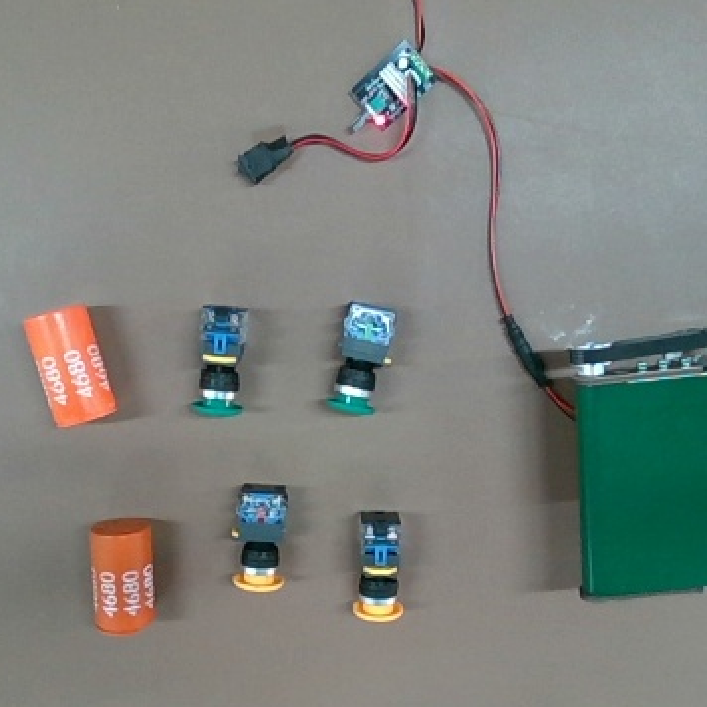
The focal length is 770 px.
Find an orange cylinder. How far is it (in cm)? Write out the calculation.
Location: (70, 370)
Edge pixels: (53, 310), (88, 421)
Span in the image = sqrt((88 - 53)**2 + (421 - 310)**2) = 116 px
True span ~ 8.1 cm
Depth = focal length * true span / span in the image = 770 * 8.1 / 116 = 53.8 cm
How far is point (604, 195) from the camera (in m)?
0.543
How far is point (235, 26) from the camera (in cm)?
52.4
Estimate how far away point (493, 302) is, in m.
0.562
